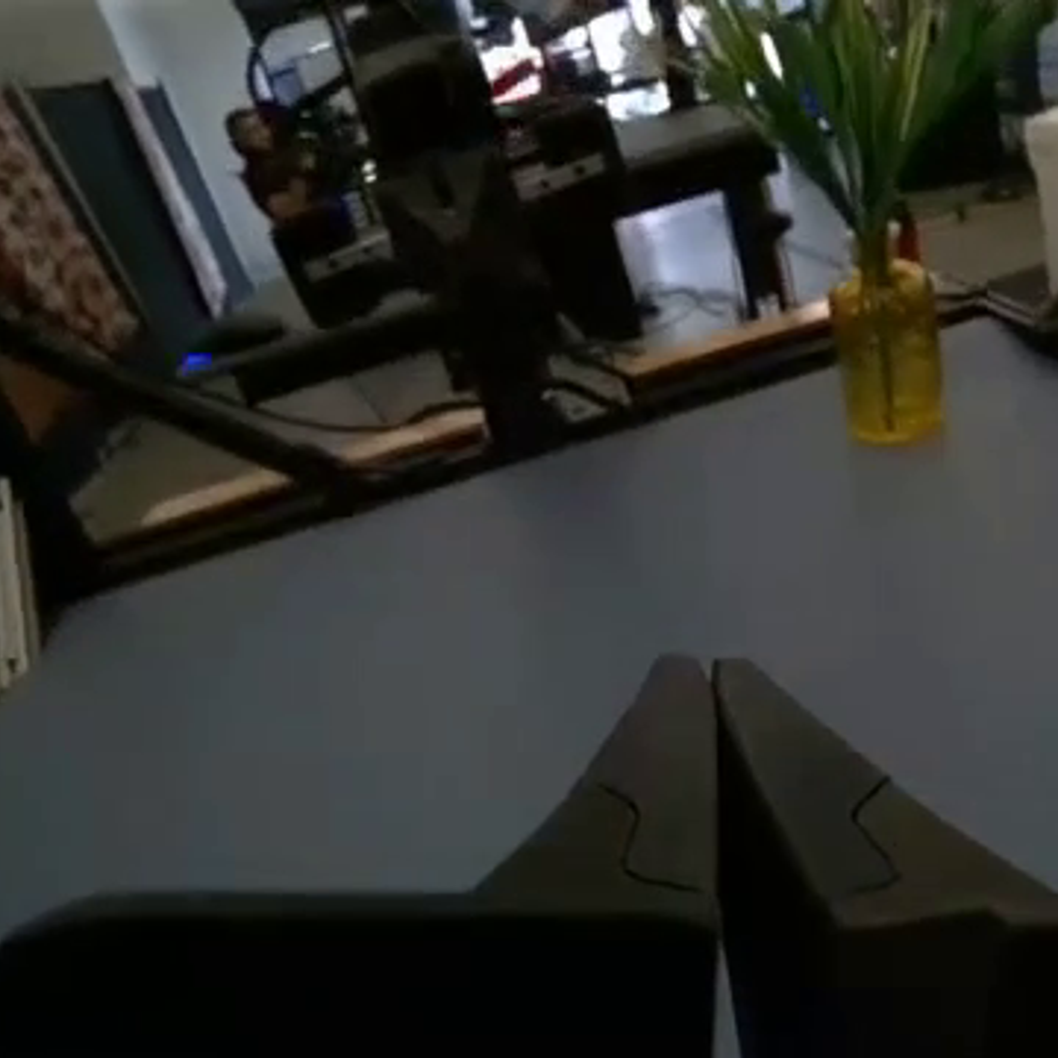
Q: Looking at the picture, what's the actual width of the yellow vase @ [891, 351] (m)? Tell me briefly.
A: Close to 0.061 m.
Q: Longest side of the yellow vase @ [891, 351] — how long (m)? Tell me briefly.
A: Around 0.102 m long.
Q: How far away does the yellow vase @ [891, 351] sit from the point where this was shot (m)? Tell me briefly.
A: I'd estimate 0.573 m.
